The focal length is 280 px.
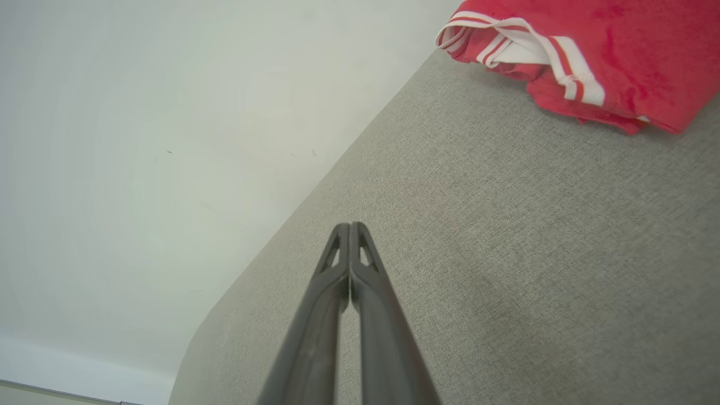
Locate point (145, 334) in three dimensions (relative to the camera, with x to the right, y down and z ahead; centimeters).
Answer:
(-68.3, 34.8, 85.5)

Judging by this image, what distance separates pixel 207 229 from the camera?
686mm

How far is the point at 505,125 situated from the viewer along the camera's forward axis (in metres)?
0.224

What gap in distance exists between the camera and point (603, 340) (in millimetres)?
123

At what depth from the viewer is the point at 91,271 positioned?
0.703 meters

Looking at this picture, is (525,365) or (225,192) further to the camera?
(225,192)

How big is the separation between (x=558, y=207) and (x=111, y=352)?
126.8 centimetres

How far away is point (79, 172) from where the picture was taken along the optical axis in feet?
1.853

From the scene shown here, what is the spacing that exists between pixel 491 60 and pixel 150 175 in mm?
683

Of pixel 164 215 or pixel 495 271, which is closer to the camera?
pixel 495 271

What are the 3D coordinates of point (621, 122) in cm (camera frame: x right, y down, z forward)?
(15.0, -5.9, 15.3)

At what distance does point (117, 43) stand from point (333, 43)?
14.62 inches

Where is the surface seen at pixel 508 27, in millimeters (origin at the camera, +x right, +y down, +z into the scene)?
(104, -139, 190)

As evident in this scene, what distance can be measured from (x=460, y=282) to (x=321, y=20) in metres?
0.526

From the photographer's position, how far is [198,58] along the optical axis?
49.1 centimetres

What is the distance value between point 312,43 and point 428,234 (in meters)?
0.467

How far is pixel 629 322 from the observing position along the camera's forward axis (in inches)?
4.70

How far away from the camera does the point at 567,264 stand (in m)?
0.147

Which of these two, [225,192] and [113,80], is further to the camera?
[225,192]

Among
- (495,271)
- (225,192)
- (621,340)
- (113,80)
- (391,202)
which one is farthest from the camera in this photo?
(225,192)

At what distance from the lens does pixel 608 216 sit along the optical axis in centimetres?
14.2

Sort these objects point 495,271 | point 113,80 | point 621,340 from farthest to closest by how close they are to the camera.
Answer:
1. point 113,80
2. point 495,271
3. point 621,340

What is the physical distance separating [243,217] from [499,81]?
60.9 centimetres
